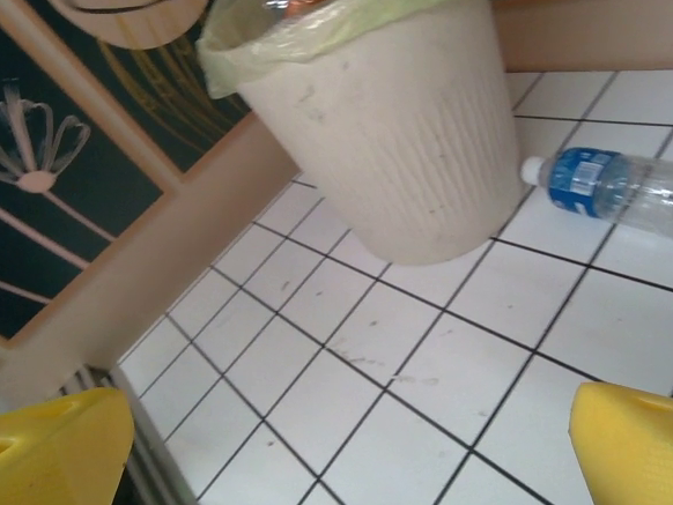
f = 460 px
> How far does the arm still need to advance before the fingertips are even with the pale-yellow bag located at (352, 12), in centimeters?
27.9 centimeters.
> What side-to-side motion aligns the claw with the pale-yellow bag located at (352, 12), in centimeters?
0.5 centimeters right.
> Up or down relative to the camera picture to get the arm pointing at the pale-yellow bag located at (352, 12)?
Up.
